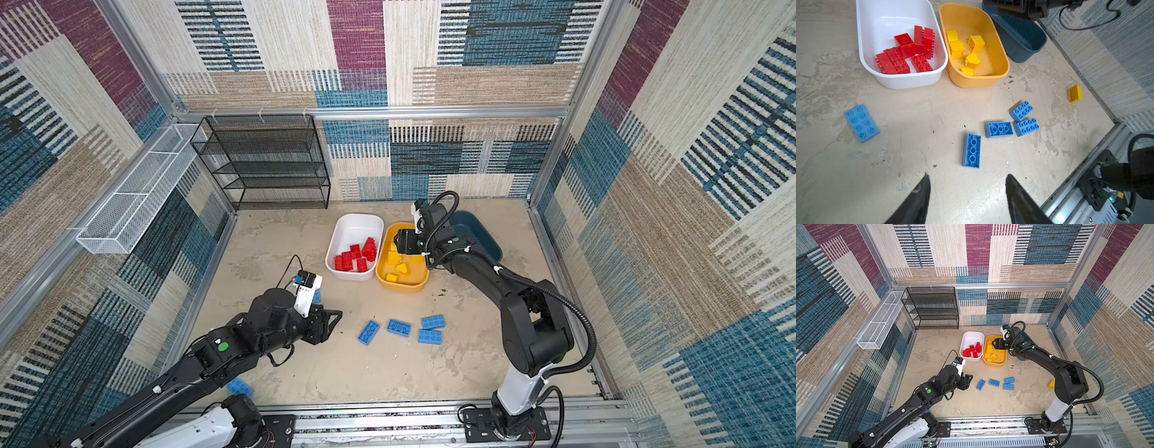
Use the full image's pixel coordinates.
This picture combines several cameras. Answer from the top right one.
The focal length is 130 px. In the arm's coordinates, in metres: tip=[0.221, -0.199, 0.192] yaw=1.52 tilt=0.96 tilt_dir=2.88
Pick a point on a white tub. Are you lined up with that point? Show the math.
White tub: pixel (904, 81)
Going straight down, the gripper lands at: (940, 176)
Offset right in the image ~ -0.091 m
Offset up in the image ~ 0.163 m
Image right, in the arm's axes = (cos(yaw), sin(yaw)) = (cos(1.52), sin(1.52)) = (0.051, 0.999)
Image up, in the arm's axes = (-sin(yaw), cos(yaw)) = (-0.999, 0.051)
Move = offset right * image right + offset up * image up = -0.091 * (0.051, 0.999) + 0.163 * (-0.999, 0.051) = (-0.167, -0.083) m
Goal = tip + move = (0.221, -0.199) + (-0.167, -0.083) = (0.054, -0.282) m
Distance to move = sqrt((-0.167)**2 + (-0.083)**2) = 0.186 m
Lined up (within 0.02 m)? 0.186 >= 0.02, so no
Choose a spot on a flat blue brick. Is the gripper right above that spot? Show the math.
Flat blue brick: pixel (861, 123)
Going straight down, the gripper lands at: (940, 176)
Offset right in the image ~ -0.155 m
Offset up in the image ~ 0.085 m
Image right, in the arm's axes = (cos(yaw), sin(yaw)) = (cos(1.52), sin(1.52)) = (0.051, 0.999)
Image up, in the arm's axes = (-sin(yaw), cos(yaw)) = (-0.999, 0.051)
Move = offset right * image right + offset up * image up = -0.155 * (0.051, 0.999) + 0.085 * (-0.999, 0.051) = (-0.093, -0.151) m
Goal = tip + move = (0.221, -0.199) + (-0.093, -0.151) = (0.128, -0.350) m
Distance to move = sqrt((-0.093)**2 + (-0.151)**2) = 0.177 m
Lined up (within 0.02 m)? 0.177 >= 0.02, so no
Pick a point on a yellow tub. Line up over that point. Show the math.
Yellow tub: pixel (976, 81)
Going straight down, the gripper lands at: (940, 176)
Offset right in the image ~ 0.061 m
Offset up in the image ~ 0.191 m
Image right, in the arm's axes = (cos(yaw), sin(yaw)) = (cos(1.52), sin(1.52)) = (0.051, 0.999)
Image up, in the arm's axes = (-sin(yaw), cos(yaw)) = (-0.999, 0.051)
Move = offset right * image right + offset up * image up = 0.061 * (0.051, 0.999) + 0.191 * (-0.999, 0.051) = (-0.188, 0.071) m
Goal = tip + move = (0.221, -0.199) + (-0.188, 0.071) = (0.033, -0.128) m
Distance to move = sqrt((-0.188)**2 + 0.071**2) = 0.201 m
Already lined up (within 0.02 m)? 0.201 >= 0.02, so no
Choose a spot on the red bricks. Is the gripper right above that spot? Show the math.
Red bricks: pixel (904, 52)
Going straight down, the gripper lands at: (940, 176)
Offset right in the image ~ -0.110 m
Offset up in the image ~ 0.249 m
Image right, in the arm's axes = (cos(yaw), sin(yaw)) = (cos(1.52), sin(1.52)) = (0.051, 0.999)
Image up, in the arm's axes = (-sin(yaw), cos(yaw)) = (-0.999, 0.051)
Move = offset right * image right + offset up * image up = -0.110 * (0.051, 0.999) + 0.249 * (-0.999, 0.051) = (-0.254, -0.097) m
Goal = tip + move = (0.221, -0.199) + (-0.254, -0.097) = (-0.033, -0.296) m
Distance to move = sqrt((-0.254)**2 + (-0.097)**2) = 0.272 m
Lined up (within 0.02 m)? 0.272 >= 0.02, so no
